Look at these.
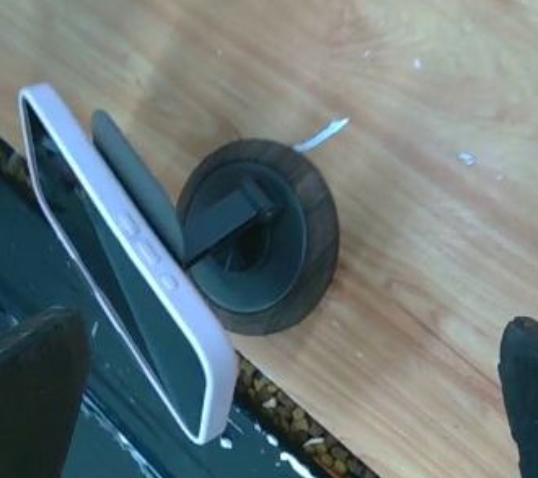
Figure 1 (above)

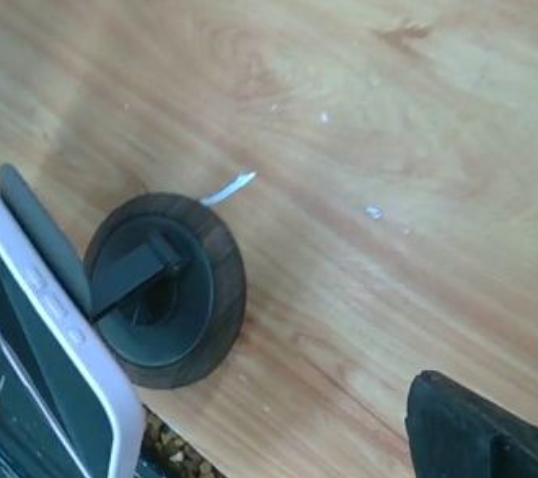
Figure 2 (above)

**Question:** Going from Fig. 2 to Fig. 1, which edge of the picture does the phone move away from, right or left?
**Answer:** left

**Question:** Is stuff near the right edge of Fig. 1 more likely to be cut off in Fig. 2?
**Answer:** no

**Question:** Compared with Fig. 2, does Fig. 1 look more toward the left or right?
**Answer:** left

